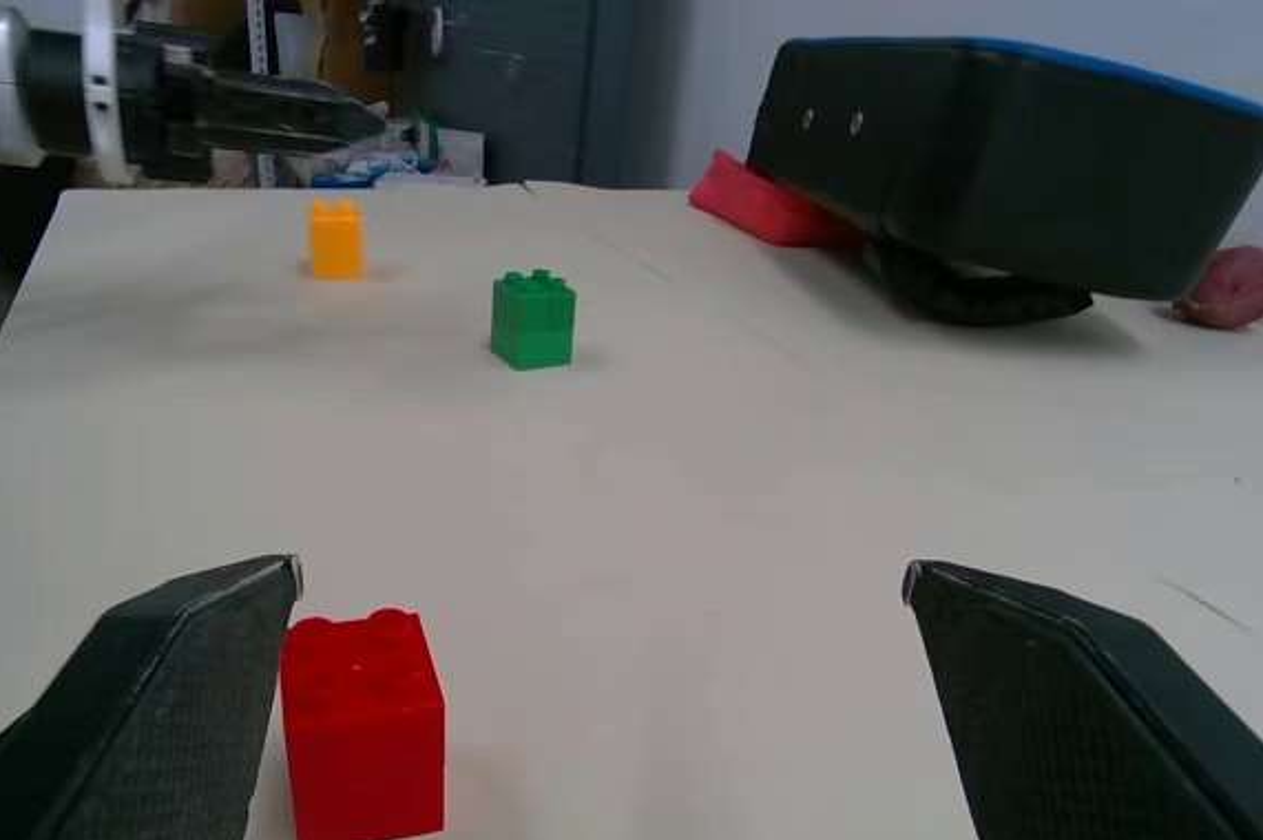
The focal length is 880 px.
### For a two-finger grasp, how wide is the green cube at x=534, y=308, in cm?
3.8

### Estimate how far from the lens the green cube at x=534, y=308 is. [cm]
40.6

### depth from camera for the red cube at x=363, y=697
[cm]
16.7

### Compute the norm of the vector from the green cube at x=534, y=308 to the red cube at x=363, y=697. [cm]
27.6

